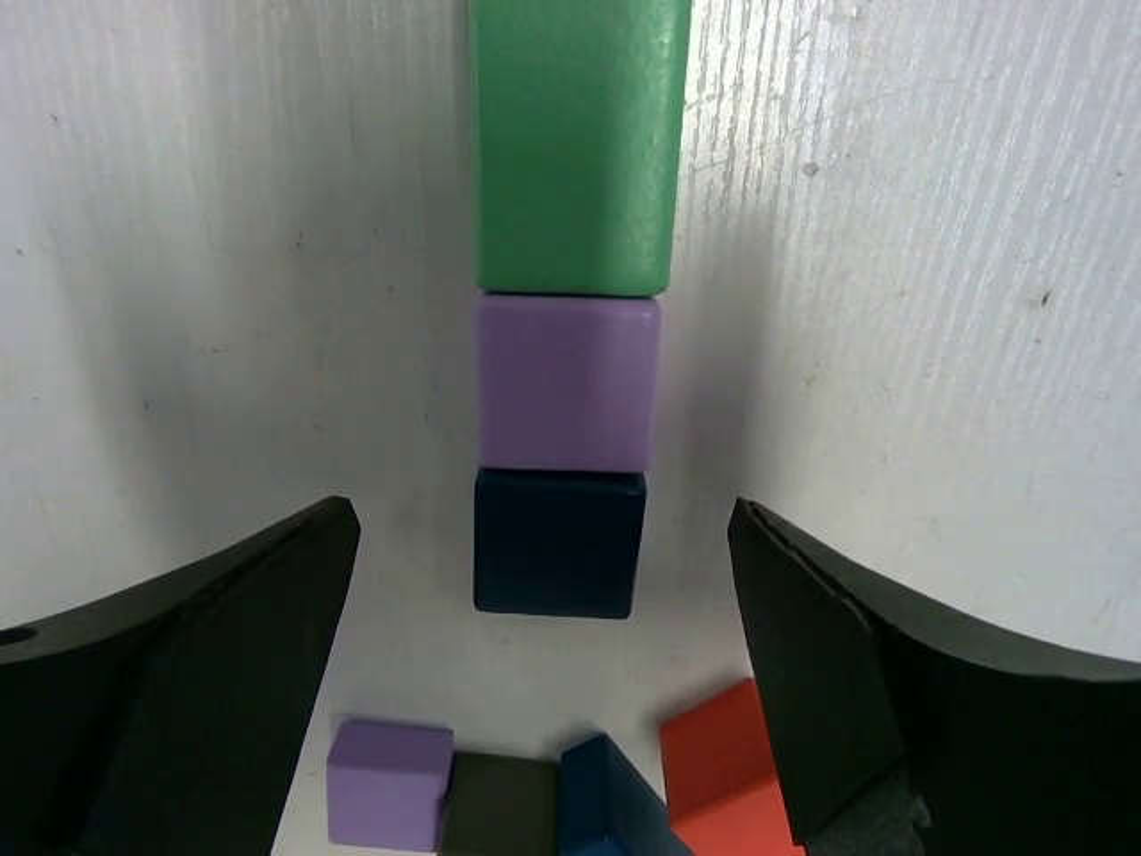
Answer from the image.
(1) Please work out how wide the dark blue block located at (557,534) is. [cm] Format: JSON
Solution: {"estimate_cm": 2.9}
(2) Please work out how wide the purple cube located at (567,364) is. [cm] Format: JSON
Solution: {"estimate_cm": 2.8}
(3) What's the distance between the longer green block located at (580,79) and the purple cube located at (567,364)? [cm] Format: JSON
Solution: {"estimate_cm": 4.1}
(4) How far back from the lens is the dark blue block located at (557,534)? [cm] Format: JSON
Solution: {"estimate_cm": 12.4}
